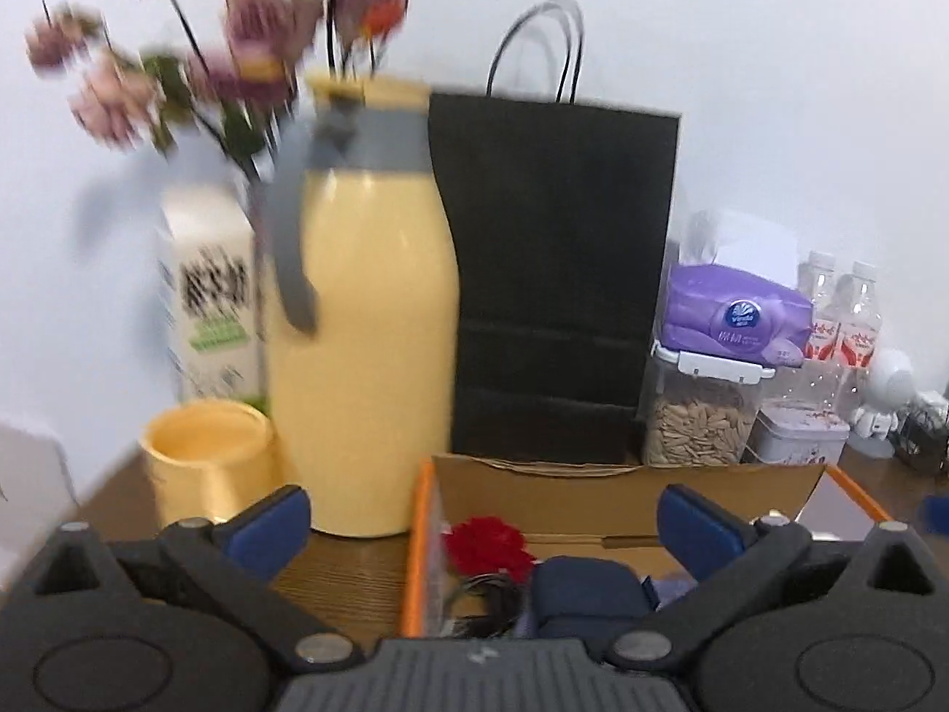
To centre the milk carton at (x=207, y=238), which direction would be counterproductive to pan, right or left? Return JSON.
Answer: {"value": "right"}
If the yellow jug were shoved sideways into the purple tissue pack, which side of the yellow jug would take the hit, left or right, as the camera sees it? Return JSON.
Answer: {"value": "right"}
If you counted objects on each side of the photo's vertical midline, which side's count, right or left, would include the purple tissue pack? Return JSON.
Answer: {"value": "right"}
